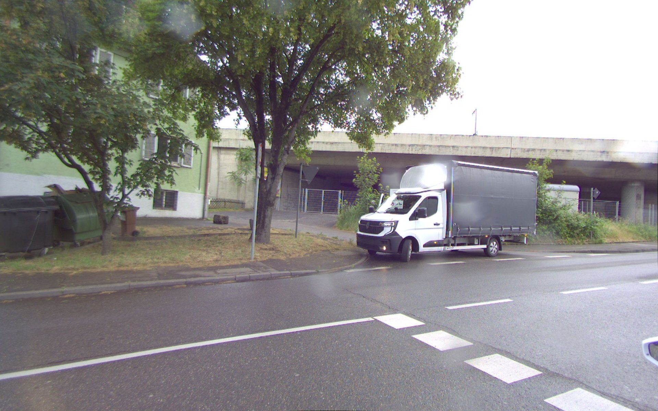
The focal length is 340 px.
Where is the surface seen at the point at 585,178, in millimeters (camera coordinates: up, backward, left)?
(2759, -33326, -25134)

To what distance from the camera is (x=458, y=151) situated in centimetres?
2928

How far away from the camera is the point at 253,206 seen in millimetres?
9595

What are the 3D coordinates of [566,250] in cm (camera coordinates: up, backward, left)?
(-183, -1496, -1043)

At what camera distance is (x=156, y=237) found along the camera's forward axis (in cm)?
1078

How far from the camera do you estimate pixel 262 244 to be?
35.6 feet

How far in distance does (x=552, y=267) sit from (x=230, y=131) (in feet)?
94.9

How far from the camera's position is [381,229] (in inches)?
413

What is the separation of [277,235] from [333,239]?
2.43m

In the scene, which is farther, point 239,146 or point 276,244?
point 239,146

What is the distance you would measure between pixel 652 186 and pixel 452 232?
38734 millimetres

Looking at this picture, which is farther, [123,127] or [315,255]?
[315,255]

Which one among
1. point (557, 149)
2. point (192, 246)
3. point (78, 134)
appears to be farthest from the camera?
point (557, 149)

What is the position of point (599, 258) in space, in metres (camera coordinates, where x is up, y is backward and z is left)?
(-1.70, -11.76, -9.35)

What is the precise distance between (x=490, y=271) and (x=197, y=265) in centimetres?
735

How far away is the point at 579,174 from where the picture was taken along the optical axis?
31.3m

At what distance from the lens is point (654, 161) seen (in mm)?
27406

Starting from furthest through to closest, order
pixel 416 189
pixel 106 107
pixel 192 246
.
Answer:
pixel 416 189
pixel 192 246
pixel 106 107

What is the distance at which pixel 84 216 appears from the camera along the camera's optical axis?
9014 mm

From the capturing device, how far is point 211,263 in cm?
862

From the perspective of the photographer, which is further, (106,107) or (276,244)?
(276,244)

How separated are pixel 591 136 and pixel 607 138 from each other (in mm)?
1215

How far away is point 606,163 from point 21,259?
3822 centimetres
